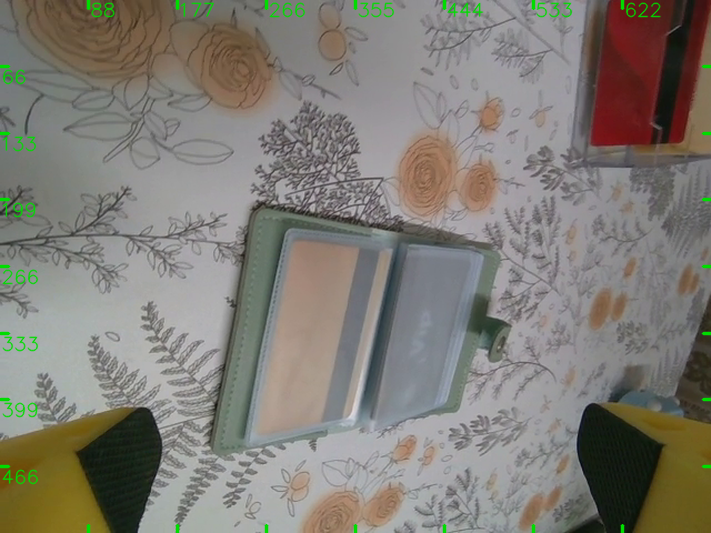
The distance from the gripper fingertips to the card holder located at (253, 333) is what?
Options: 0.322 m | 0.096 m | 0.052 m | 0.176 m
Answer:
0.096 m
